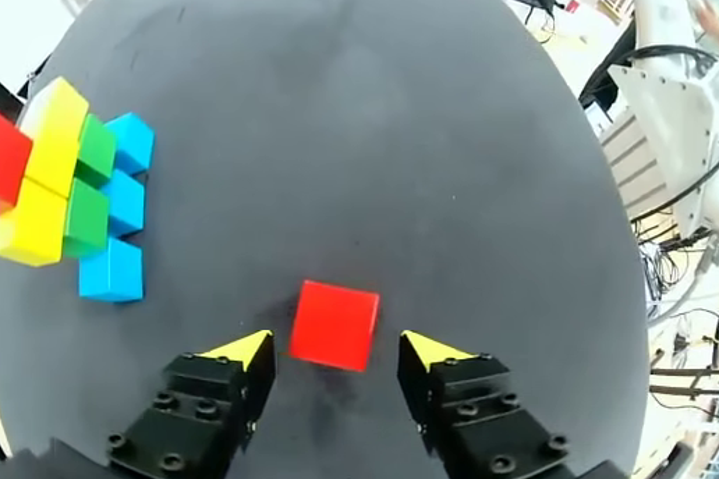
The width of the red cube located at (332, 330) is 2.9 centimeters.
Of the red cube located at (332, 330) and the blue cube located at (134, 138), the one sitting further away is the blue cube.
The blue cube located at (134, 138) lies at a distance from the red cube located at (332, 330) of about 16.5 centimeters.
